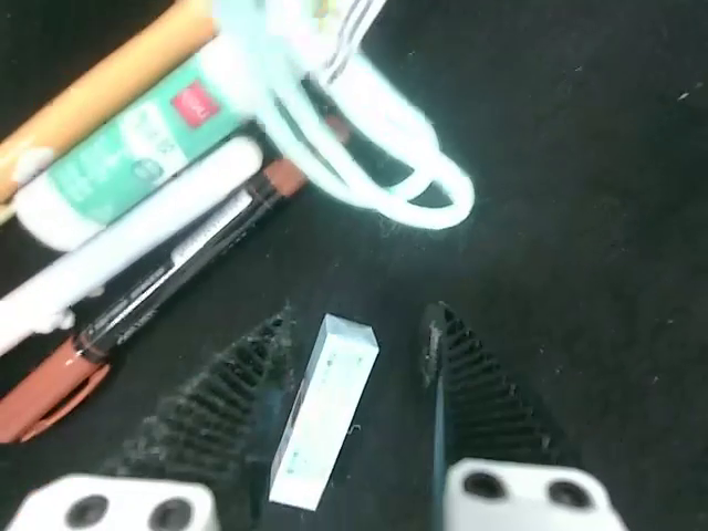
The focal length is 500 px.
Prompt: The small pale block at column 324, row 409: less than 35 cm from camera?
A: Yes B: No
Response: A: Yes

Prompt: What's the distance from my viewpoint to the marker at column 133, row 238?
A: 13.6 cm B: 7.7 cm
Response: A: 13.6 cm

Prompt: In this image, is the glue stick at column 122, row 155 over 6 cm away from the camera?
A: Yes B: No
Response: A: Yes

